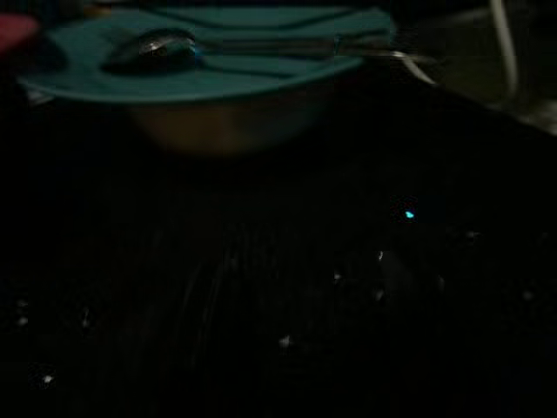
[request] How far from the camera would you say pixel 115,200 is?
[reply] About 0.149 metres.
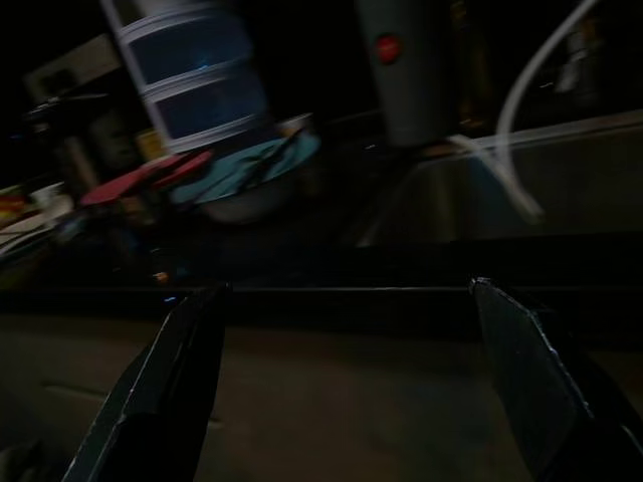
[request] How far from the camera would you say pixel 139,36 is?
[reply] About 0.722 metres.
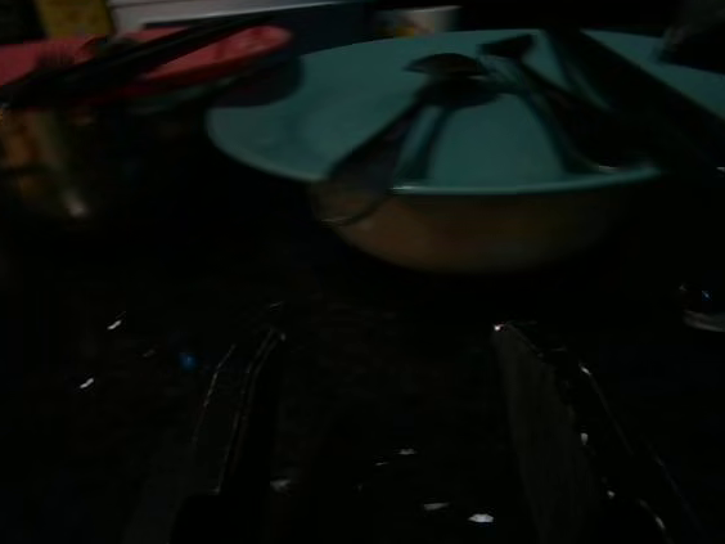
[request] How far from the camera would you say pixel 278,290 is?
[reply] About 0.201 metres.
